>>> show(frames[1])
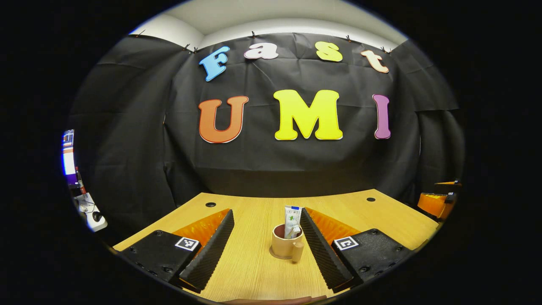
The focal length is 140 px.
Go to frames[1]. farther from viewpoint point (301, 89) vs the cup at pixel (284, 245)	Point (301, 89).
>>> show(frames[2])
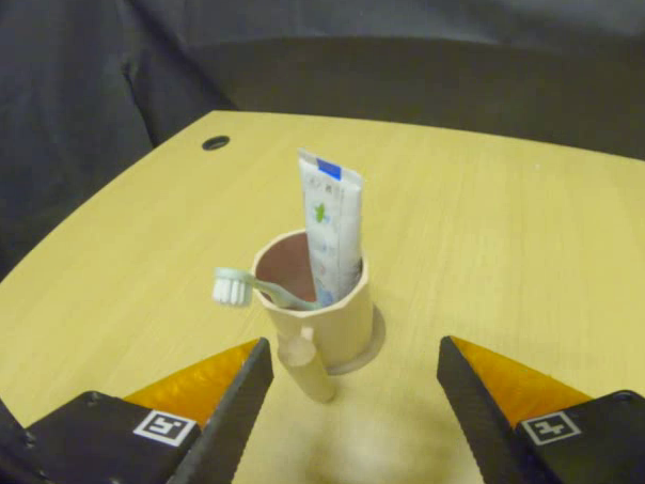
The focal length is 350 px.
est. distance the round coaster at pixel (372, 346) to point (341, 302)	88 millimeters.
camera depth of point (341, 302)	175 millimeters.
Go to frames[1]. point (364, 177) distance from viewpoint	625 millimeters.
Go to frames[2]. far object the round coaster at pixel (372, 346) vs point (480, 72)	Point (480, 72).
